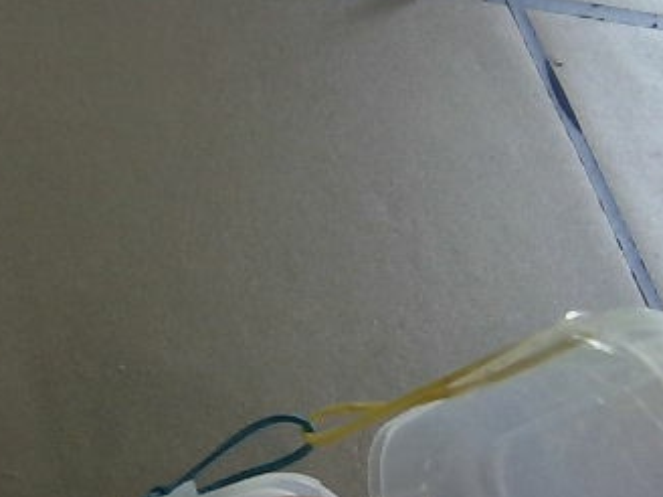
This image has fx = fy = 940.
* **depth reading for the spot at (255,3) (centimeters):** 35.4
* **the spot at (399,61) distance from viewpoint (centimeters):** 38.8
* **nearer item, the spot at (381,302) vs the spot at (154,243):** spot at (154,243)
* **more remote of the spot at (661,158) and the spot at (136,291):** spot at (661,158)
